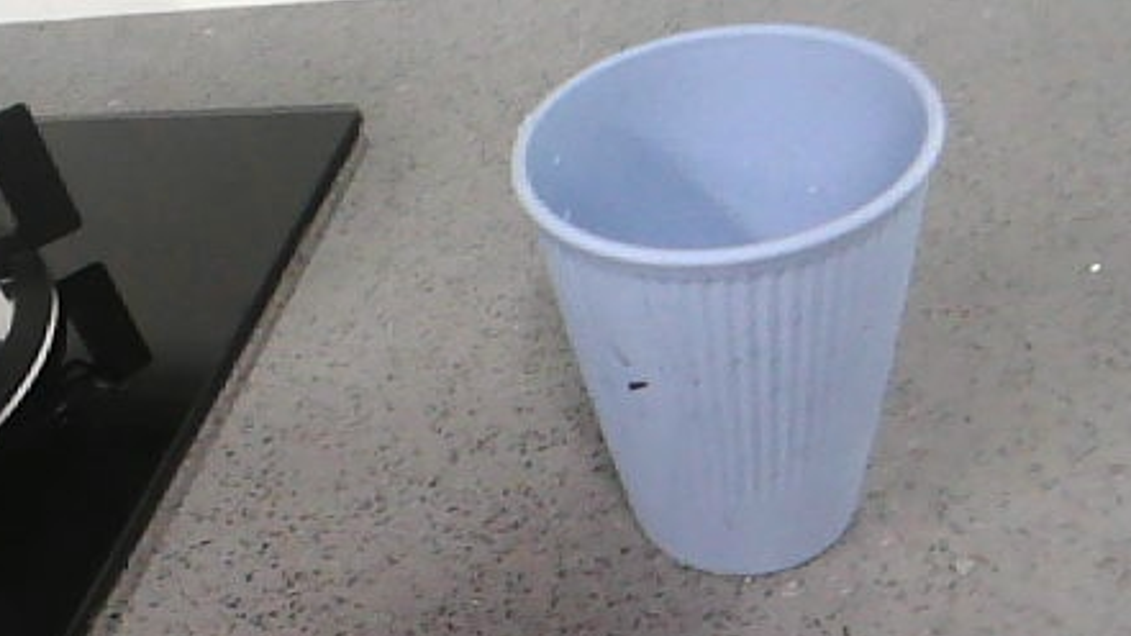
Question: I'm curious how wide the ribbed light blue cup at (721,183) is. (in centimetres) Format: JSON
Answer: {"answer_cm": 7.4}

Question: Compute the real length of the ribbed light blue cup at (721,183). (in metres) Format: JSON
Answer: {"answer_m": 0.118}

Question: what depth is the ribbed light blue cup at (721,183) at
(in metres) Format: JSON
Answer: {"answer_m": 0.299}

